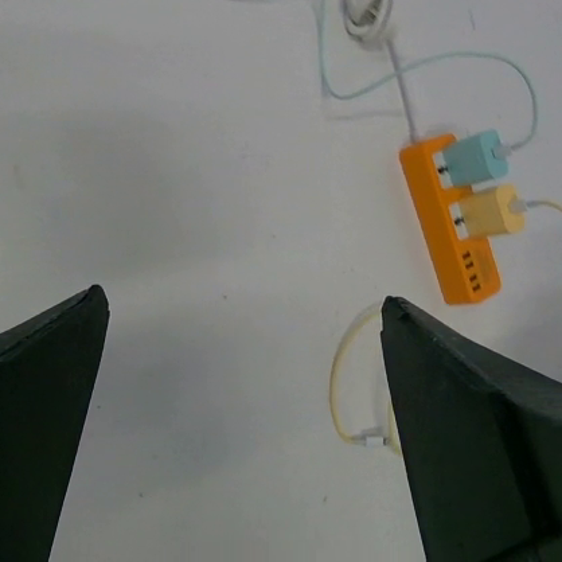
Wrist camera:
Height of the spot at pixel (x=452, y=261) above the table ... 1 in
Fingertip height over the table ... 9 in
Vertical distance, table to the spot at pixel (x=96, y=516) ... 0 in
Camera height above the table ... 14 in
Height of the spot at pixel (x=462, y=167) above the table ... 2 in
